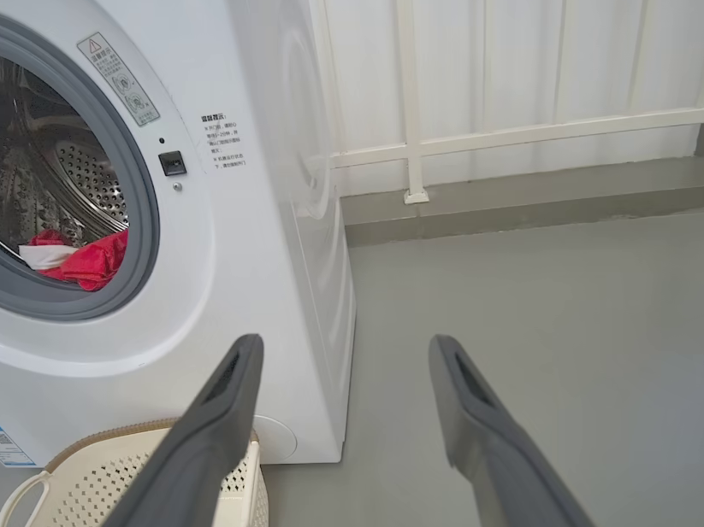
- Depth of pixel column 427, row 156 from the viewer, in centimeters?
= 135.7
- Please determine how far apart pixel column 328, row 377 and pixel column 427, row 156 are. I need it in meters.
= 0.959
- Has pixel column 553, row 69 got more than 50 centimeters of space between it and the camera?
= Yep.
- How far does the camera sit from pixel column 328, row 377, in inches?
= 22.5
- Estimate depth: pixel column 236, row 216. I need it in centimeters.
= 42.0
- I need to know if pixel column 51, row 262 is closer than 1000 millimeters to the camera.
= Yep.
